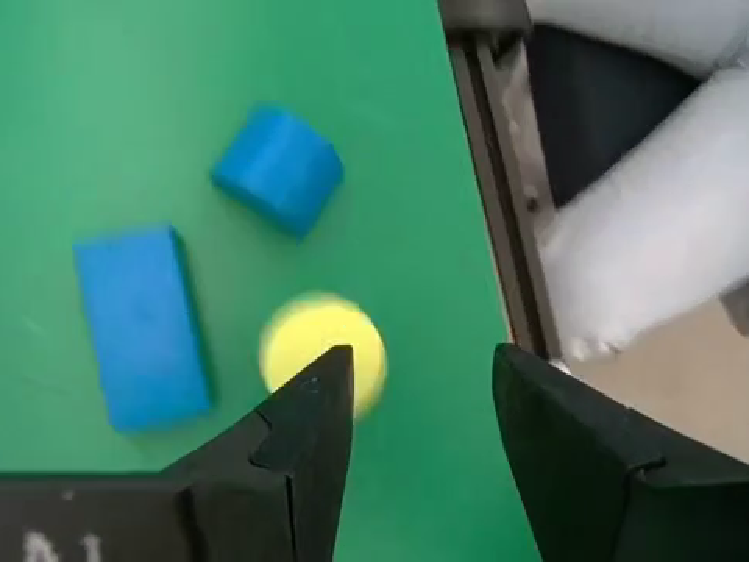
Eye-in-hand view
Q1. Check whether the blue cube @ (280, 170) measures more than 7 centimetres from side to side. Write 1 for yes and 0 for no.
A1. 0

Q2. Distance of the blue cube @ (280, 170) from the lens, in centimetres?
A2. 15.7 centimetres

